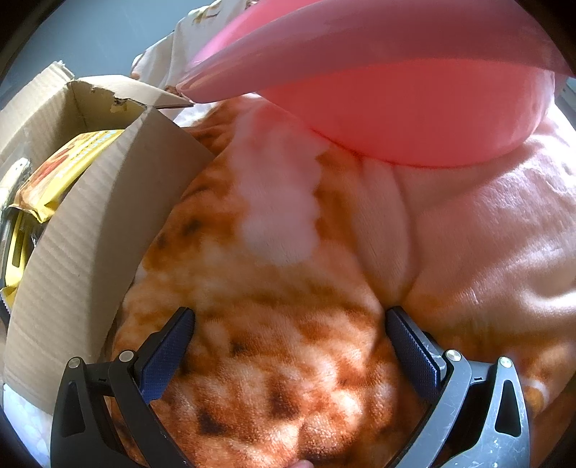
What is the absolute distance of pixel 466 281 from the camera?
7.2 centimetres

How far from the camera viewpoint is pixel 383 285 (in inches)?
3.69

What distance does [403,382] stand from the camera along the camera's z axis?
6.8 cm

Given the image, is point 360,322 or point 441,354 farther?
point 360,322

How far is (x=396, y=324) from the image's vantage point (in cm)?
8.2

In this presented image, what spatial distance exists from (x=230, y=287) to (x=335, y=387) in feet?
0.205

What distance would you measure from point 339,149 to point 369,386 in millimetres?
123

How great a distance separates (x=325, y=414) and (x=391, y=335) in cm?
4.4

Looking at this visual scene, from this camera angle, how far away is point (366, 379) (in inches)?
2.85

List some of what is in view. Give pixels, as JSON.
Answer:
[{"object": "orange blanket", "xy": [288, 288]}]

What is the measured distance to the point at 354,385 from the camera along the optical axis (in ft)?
0.235

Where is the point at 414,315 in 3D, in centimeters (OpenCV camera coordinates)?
(5.6, 3.3, 8.4)

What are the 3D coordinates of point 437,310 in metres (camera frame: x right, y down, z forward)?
(0.063, 0.029, 0.077)

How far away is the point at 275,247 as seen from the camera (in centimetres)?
10.2

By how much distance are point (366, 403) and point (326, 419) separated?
0.017m

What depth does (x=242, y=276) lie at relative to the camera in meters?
0.098

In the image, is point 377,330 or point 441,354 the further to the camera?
point 377,330
